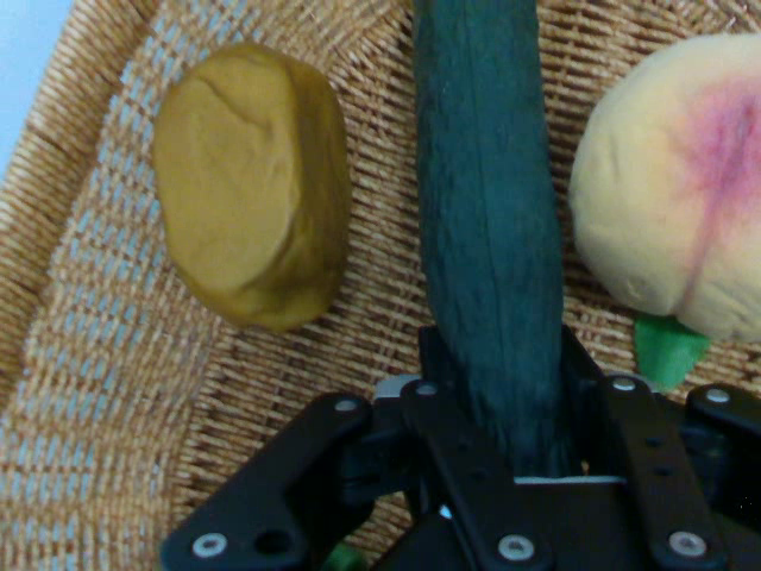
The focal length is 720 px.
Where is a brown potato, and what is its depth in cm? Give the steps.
Location: (257, 183)
Edges: (238, 44), (267, 328)
Size in the image = sqrt((267 - 238)^2 + (328 - 44)^2) = 285 px
Real size: about 8.6 cm
Depth = focal length * real size / size in the image = 720 * 8.6 / 285 = 21.7 cm
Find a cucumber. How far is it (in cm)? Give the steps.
Location: (482, 179)
Edges: (421, 242), (558, 231)
Size in the image = sqrt((558 - 421)^2 + (242 - 231)^2) = 137 px
Real size: about 3.4 cm
Depth = focal length * real size / size in the image = 720 * 3.4 / 137 = 17.9 cm
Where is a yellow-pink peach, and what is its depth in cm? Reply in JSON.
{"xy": [679, 204], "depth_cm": 16.4}
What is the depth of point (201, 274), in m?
0.204
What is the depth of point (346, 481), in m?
0.141
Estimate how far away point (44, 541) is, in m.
0.225
